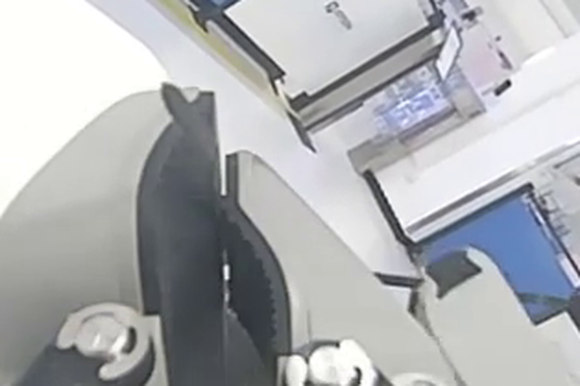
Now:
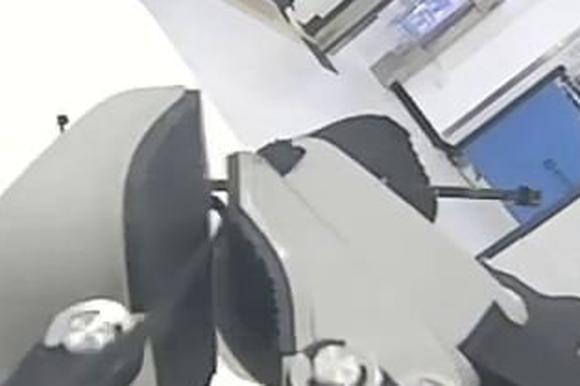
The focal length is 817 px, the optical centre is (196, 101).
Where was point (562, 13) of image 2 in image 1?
[538, 133]
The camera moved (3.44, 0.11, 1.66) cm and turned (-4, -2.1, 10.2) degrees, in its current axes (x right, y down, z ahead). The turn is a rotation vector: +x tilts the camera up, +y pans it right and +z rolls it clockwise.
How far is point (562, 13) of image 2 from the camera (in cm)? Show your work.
In image 1: (538, 133)
Lens distortion: small
With the camera's turn undone = (538, 133) rotated by (4, 2.1, -10.2) degrees = (570, 11)
Shift in x = 570 - 562 = 8 px, too small to triangulate
Estimated depth ≈ 298.4 cm
